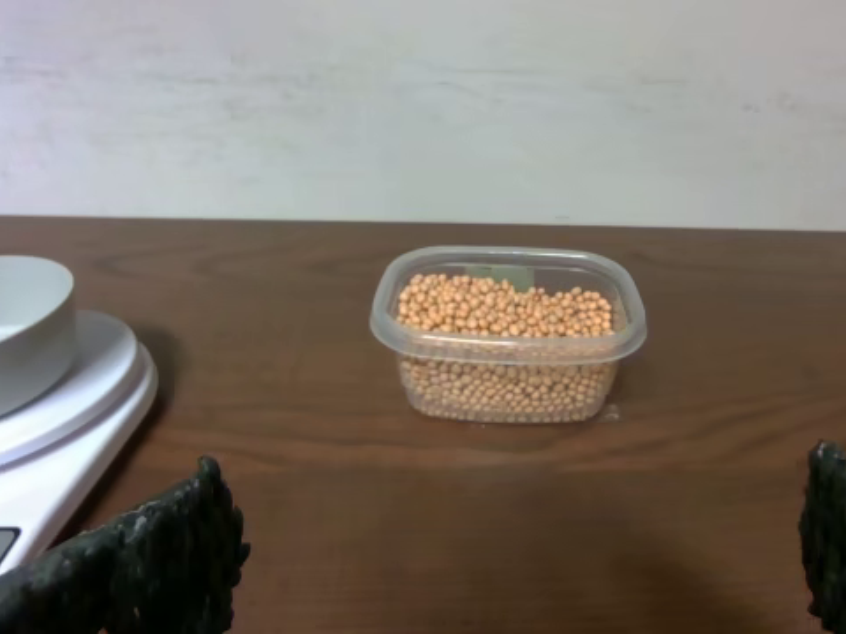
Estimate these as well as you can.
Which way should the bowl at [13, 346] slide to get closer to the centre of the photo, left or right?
right

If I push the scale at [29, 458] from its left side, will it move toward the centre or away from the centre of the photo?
toward the centre

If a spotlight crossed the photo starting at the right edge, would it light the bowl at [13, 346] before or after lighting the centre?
after

